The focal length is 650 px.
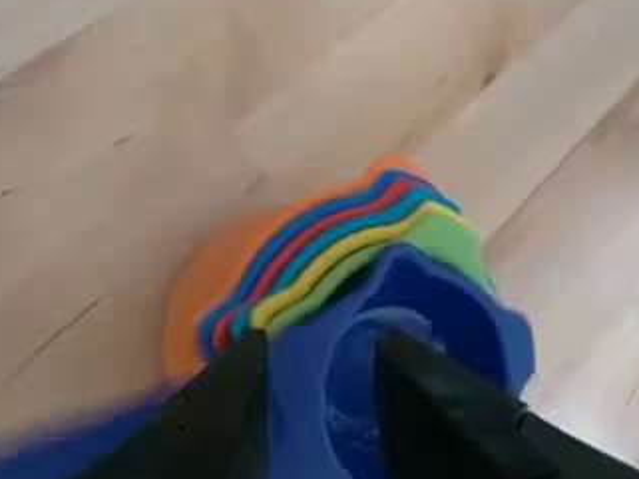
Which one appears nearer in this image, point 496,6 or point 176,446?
point 176,446

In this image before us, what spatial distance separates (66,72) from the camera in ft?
0.565

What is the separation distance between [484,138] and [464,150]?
12 mm

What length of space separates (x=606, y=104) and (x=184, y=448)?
0.277m

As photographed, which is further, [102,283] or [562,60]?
[562,60]

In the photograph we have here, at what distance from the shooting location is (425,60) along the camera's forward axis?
23.8cm

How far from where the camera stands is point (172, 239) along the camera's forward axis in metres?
0.187

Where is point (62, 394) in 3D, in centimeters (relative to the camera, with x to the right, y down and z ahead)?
(-7.0, 4.2, 17.0)

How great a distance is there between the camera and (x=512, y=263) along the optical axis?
26.0cm

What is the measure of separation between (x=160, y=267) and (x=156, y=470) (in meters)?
0.131

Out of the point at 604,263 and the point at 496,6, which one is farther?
the point at 604,263

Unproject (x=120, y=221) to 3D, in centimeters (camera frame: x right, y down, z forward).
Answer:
(-5.7, -0.5, 17.9)

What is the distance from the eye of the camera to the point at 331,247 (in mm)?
138

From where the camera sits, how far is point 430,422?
0.264 ft

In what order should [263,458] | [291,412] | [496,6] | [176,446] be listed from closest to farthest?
1. [176,446]
2. [263,458]
3. [291,412]
4. [496,6]

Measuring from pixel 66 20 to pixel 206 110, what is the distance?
0.151ft

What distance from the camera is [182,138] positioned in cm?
18.9

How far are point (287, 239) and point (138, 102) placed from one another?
0.071 meters

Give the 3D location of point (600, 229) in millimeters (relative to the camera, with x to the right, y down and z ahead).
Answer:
(120, -4, 288)

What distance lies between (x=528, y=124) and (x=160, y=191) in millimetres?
156

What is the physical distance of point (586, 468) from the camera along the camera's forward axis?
6.3 cm

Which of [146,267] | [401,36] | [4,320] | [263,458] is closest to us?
[263,458]

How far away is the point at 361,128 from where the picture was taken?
22.3cm
